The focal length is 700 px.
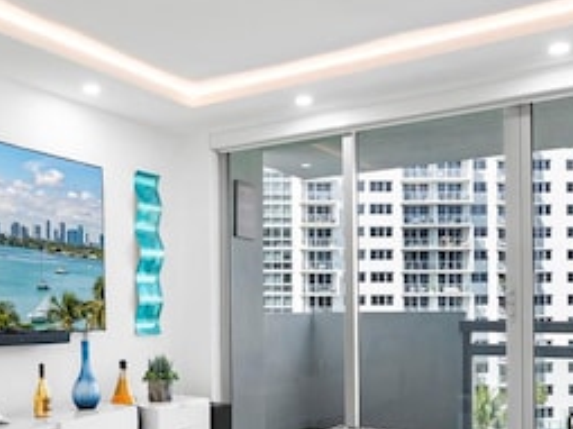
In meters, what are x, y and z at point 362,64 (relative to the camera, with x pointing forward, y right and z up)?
(4.44, 0.43, 0.87)

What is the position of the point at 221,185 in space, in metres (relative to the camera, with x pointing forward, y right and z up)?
(5.53, -0.53, 0.21)

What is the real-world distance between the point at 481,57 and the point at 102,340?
116 inches

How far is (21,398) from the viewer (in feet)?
12.9

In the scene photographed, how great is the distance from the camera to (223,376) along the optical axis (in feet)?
17.5

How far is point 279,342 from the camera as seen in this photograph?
535 centimetres

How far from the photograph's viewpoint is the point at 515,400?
4.38 metres

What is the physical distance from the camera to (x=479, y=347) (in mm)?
4581

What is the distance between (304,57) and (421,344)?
2031 millimetres

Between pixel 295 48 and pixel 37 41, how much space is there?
1466mm

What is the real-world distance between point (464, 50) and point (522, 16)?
0.32m

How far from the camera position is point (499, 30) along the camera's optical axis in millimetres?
4082

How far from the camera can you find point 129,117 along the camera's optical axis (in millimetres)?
5142

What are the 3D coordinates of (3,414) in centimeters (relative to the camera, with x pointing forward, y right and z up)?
(379, -165, -116)

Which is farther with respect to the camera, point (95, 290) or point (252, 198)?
point (252, 198)

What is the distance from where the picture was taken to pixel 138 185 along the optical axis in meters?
5.12

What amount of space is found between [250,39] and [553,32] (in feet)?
5.18

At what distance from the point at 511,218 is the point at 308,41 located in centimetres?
165

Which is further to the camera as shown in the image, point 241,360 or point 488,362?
point 241,360

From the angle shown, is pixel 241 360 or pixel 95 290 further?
pixel 241 360

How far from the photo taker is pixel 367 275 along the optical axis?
4.99 meters
